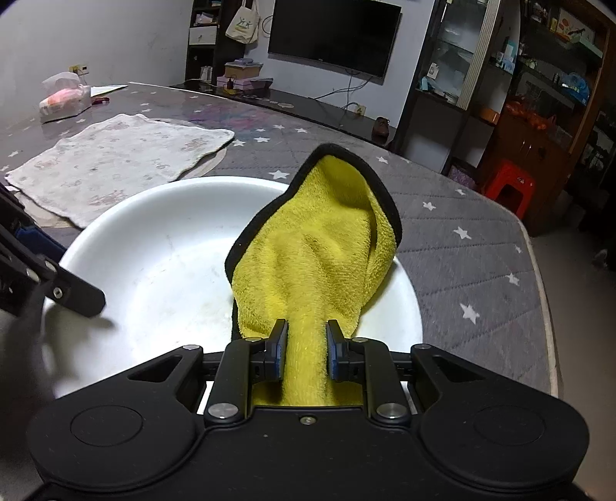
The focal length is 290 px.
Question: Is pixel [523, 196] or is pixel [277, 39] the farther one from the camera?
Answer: pixel [277, 39]

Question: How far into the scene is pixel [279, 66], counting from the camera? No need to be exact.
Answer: 2.10 m

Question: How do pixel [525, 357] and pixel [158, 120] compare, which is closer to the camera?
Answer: pixel [525, 357]

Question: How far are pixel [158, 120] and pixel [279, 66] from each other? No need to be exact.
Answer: 2.18 m

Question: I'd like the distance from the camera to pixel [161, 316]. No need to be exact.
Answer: 0.16 m

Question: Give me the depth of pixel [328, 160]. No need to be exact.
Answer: 0.18 m

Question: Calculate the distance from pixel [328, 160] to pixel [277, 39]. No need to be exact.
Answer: 2.49 m

